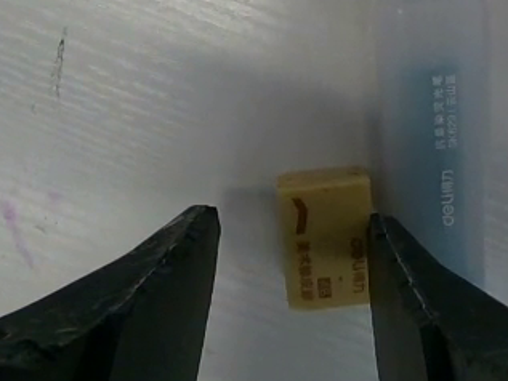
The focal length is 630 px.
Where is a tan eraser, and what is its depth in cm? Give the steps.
Pixel: (324, 260)
Edges: (322, 170), (332, 306)
Size in the image = sqrt((332 - 322)**2 + (306 - 170)**2) = 136 px
Real size ~ 3.4 cm
Distance from the camera = focal length * real size / size in the image = 630 * 3.4 / 136 = 15.8 cm
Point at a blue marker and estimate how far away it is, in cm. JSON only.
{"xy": [433, 143], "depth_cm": 14.5}
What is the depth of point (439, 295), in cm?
9.2
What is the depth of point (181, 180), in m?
0.159
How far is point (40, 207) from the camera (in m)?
0.161
